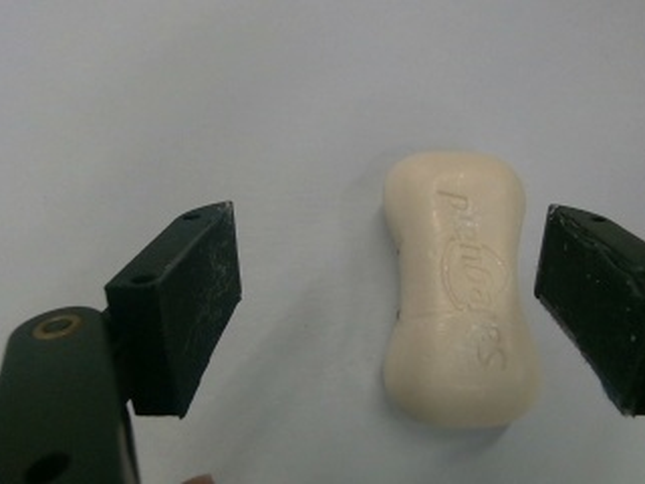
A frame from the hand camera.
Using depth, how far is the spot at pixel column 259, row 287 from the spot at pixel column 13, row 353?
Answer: The real-world distance between the spot at pixel column 259, row 287 and the spot at pixel column 13, row 353 is approximately 3.9 inches.
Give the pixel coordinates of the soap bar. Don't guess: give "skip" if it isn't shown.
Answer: column 458, row 293
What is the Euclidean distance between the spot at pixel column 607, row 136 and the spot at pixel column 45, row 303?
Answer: The actual distance between the spot at pixel column 607, row 136 and the spot at pixel column 45, row 303 is close to 9.1 inches.
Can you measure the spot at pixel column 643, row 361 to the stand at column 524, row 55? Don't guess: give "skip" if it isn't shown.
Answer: skip
